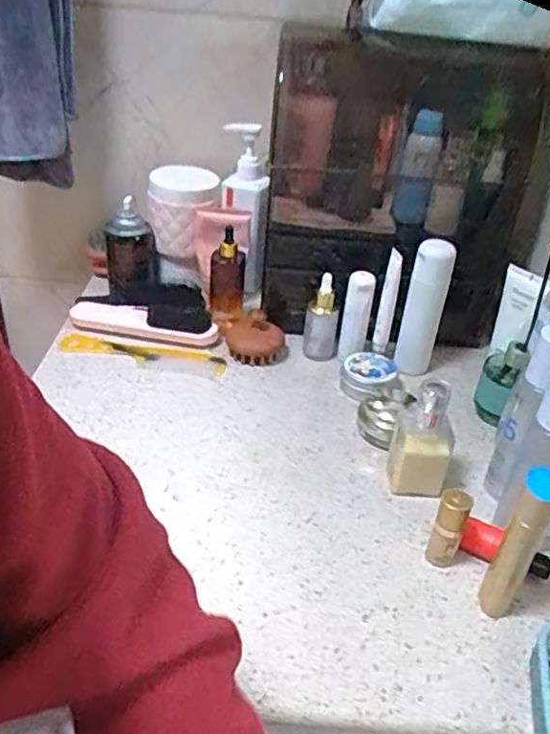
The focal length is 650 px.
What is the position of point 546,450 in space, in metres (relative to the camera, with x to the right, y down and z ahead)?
(0.229, 0.071, 0.554)

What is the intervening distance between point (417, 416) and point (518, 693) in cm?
24.1

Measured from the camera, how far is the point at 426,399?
60.5 cm

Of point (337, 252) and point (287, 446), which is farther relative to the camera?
point (337, 252)

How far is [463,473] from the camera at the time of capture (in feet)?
2.234

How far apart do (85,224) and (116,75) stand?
218mm

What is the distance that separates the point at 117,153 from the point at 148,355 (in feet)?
1.149

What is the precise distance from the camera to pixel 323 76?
0.849 metres

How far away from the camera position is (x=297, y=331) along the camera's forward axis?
906 mm

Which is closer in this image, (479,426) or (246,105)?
(479,426)

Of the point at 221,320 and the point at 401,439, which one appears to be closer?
the point at 401,439

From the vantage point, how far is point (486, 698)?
47.1cm

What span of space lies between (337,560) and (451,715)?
0.497ft

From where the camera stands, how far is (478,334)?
0.926m

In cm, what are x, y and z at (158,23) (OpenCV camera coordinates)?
(-16.3, -47.7, 90.9)

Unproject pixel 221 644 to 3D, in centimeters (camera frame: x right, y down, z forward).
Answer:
(-2.6, 13.6, 31.6)

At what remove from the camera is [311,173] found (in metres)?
0.864

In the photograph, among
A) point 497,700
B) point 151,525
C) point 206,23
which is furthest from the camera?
point 206,23

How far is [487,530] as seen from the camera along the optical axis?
0.579m

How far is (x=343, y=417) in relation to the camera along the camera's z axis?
0.740 metres

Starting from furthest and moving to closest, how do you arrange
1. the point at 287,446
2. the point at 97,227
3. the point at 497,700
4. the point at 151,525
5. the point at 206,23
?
the point at 97,227, the point at 206,23, the point at 287,446, the point at 497,700, the point at 151,525

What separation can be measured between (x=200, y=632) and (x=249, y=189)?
69.5cm

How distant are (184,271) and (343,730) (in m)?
0.646
